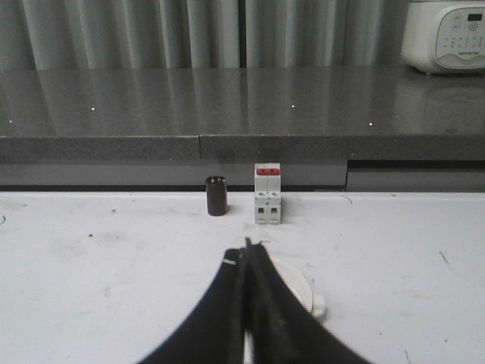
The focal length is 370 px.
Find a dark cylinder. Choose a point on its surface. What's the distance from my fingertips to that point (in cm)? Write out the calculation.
Where the fingertips would meet: pixel (249, 275), depth ≈ 11.7 cm
Dark cylinder: pixel (216, 187), depth ≈ 51.6 cm
Forward = object depth - fingertip depth = 51.6 - 11.7 = 39.9 cm
Right of the fingertips ≈ -3.6 cm
Down from the fingertips ≈ -1.2 cm
Distance = √(forward² + right² + down²) = √(39.9² + (-3.6)² + (-1.2)²) = 40.1 cm
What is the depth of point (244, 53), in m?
1.143
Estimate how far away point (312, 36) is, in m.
1.125
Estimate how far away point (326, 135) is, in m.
0.554
